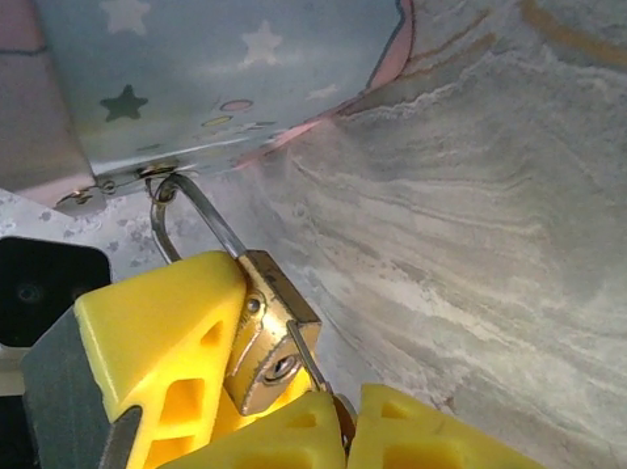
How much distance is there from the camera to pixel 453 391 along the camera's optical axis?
4.55 inches

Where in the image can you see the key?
(316, 370)

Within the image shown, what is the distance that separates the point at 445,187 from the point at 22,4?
7.2 cm

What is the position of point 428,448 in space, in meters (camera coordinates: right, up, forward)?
(0.016, -0.030, 0.071)

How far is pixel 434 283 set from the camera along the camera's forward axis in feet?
0.359

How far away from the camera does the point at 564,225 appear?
7.1cm

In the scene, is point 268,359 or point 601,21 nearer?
point 601,21

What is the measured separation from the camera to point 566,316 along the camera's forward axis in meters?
0.076

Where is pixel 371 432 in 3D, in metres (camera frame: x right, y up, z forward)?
(0.008, -0.029, 0.074)

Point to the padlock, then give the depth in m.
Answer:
[266, 337], 0.110 m

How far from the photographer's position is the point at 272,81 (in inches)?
3.52

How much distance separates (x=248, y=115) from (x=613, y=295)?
6.9cm

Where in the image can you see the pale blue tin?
(207, 29)

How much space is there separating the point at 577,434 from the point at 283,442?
0.048 meters

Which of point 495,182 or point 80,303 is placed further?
point 80,303

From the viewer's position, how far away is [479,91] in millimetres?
80

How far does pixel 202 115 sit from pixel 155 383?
52mm

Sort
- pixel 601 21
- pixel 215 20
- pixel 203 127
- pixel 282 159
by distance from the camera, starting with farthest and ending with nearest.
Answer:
pixel 282 159 → pixel 203 127 → pixel 215 20 → pixel 601 21

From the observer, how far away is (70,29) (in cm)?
7.2

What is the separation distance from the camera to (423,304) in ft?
0.385
